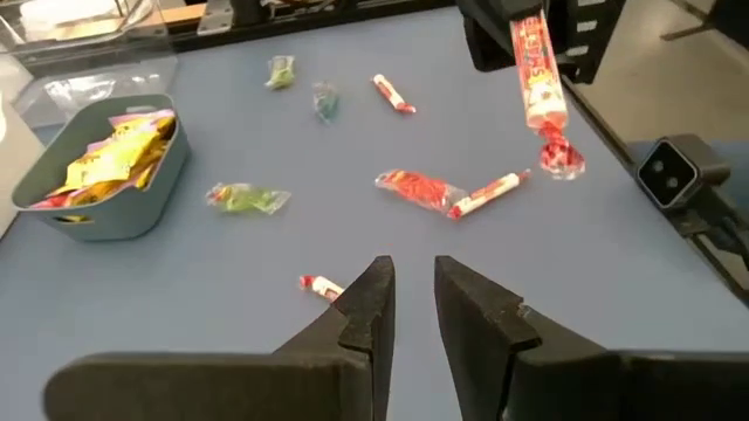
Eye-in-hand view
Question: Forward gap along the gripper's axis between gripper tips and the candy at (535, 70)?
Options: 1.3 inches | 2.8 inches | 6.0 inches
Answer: 1.3 inches

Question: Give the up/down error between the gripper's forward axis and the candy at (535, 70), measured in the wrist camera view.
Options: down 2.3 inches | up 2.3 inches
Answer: up 2.3 inches

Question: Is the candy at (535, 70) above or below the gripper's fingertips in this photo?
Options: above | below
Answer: above

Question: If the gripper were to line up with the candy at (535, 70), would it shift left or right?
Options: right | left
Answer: right

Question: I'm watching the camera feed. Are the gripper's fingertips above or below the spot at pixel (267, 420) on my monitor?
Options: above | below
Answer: above

